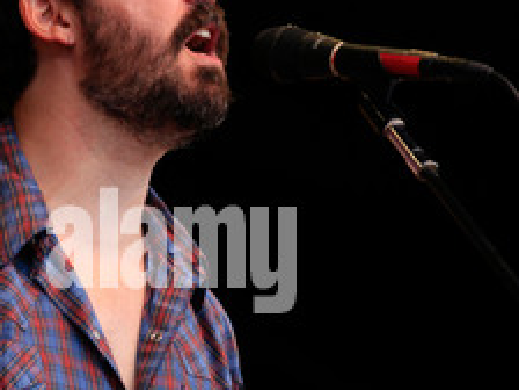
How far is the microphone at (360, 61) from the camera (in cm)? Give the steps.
Edge pixels: (256, 62), (483, 64)
True span across the view ≈ 19.6 cm
Span in the image = √((483 − 256)² + (64 − 62)²) = 227 px
Focal length ≈ 3910 px
Depth = focal length × true span ÷ span in the image = 3910 × 19.6 ÷ 227 = 337.6 cm
